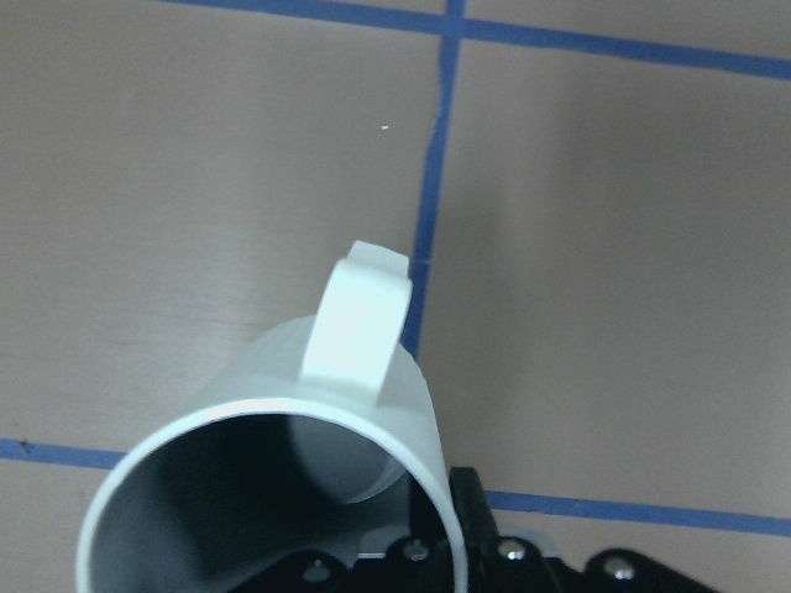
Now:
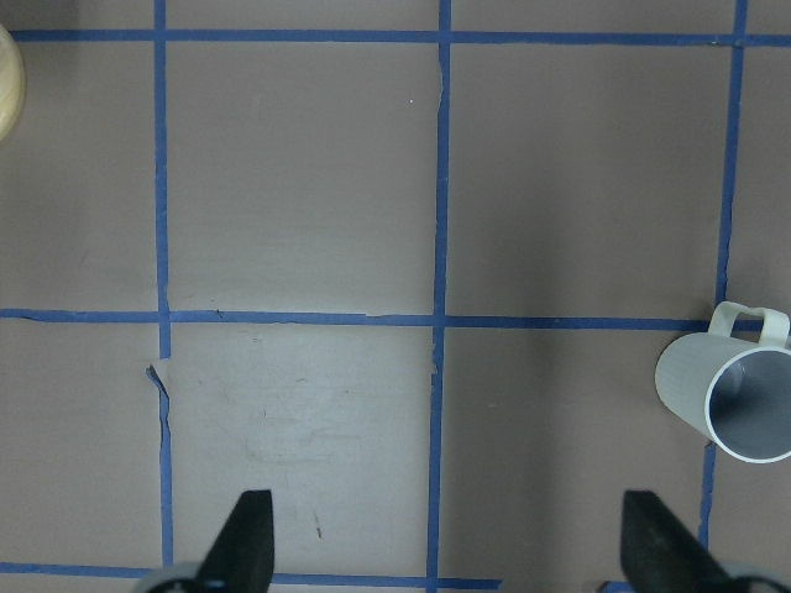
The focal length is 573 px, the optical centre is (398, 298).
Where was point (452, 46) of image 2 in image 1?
[464, 43]
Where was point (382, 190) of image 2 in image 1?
[322, 270]
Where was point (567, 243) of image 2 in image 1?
[617, 389]
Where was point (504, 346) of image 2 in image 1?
hidden
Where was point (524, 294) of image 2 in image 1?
[539, 464]
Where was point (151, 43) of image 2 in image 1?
out of view
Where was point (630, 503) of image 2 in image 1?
on the gripper
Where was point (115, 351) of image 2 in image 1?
out of view
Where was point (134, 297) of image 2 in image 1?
out of view
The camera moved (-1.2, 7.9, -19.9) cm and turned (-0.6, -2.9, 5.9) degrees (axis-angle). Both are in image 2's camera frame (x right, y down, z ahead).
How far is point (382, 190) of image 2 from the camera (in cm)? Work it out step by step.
Same point in image 1: (322, 270)
Lens distortion: small
With the camera's turn undone = (322, 270) rotated by (0.6, 2.9, -5.9) degrees = (348, 271)
Parallax in y = 271 - 190 = 81 px
Pixels from centre = 271 - 298 = -27 px
Depth = (focal length * move down - pixels from centre * move ahead) / parallax = (573 * 7.9 - (-27) * (-19.9)) / 81 = (4526.7 - 537.3) / 81 = 3989.4 / 81 = 49.3 cm
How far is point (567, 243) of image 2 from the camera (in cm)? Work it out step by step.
Same point in image 1: (617, 389)
Lens distortion: small
With the camera's turn undone = (617, 389) rotated by (0.6, 2.9, -5.9) degrees = (659, 360)
Parallax in y = 360 - 243 = 117 px
Pixels from centre = 360 - 298 = 62 px
Depth = (focal length * move down - pixels from centre * move ahead) / parallax = (573 * 7.9 - 62 * (-19.9)) / 117 = (4526.7 - (-1233.8)) / 117 = 5760.5 / 117 = 49.2 cm
